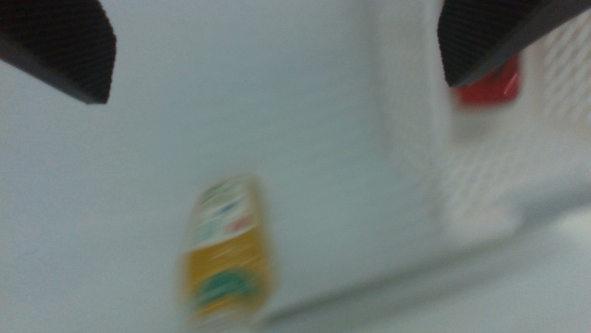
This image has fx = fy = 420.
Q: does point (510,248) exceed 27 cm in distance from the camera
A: yes
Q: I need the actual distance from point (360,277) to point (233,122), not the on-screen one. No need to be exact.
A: Roughly 24 cm in a straight line.
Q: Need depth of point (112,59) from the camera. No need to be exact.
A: It's about 12 cm away.
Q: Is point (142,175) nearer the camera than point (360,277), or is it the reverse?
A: Closer: point (142,175)
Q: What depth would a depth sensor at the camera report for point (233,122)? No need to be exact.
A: 41 cm.
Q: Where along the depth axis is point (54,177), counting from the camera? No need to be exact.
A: Somewhere near 39 cm.
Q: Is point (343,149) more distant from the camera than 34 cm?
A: yes
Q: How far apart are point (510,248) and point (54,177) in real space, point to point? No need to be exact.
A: 52 cm or so.
